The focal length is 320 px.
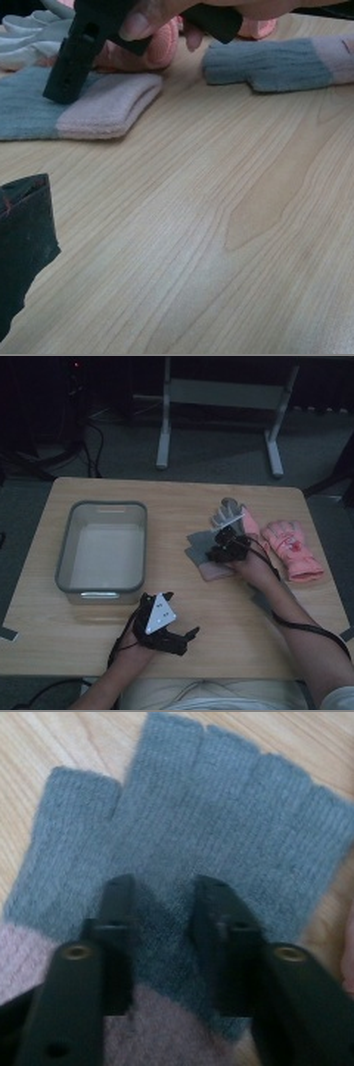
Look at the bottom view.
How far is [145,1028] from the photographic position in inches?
3.28

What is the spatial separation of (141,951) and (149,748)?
0.251ft

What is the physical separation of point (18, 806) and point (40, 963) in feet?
0.221

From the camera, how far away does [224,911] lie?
7.8 cm

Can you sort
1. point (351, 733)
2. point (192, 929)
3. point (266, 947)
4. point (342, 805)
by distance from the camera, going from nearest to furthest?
point (266, 947) → point (192, 929) → point (342, 805) → point (351, 733)

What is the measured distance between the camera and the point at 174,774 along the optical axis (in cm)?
11.0

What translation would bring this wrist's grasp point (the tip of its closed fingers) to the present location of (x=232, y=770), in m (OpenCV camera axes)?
(0.026, -0.049, 0.001)

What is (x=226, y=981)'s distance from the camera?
7.3 centimetres

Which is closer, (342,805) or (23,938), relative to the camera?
(23,938)

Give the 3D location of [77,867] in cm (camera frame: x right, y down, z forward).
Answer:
(-3.1, -0.7, 9.5)

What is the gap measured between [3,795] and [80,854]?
0.053m

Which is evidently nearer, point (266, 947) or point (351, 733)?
point (266, 947)

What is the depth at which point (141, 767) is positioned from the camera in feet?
0.371

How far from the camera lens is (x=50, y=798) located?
11.2cm

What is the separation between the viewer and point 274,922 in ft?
0.335

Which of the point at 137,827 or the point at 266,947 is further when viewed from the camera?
the point at 137,827

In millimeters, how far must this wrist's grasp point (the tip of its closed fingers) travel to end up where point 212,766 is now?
54

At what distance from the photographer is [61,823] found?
10.0 centimetres

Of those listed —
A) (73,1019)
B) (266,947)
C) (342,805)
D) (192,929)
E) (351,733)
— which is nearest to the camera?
(73,1019)

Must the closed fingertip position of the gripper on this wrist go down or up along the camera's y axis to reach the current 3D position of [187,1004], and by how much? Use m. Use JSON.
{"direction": "down", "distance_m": 0.023}

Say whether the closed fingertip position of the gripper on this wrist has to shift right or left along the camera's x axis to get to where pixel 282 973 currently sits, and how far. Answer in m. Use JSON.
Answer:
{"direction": "right", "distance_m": 0.027}

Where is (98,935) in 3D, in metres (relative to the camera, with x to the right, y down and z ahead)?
(-0.018, 0.010, 0.070)

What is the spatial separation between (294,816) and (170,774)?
43mm

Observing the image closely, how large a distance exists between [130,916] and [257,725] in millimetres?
118

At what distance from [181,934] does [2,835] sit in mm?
79

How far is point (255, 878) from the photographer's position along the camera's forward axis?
4.05 inches

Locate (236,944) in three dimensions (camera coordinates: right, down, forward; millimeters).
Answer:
(13, 12, 72)
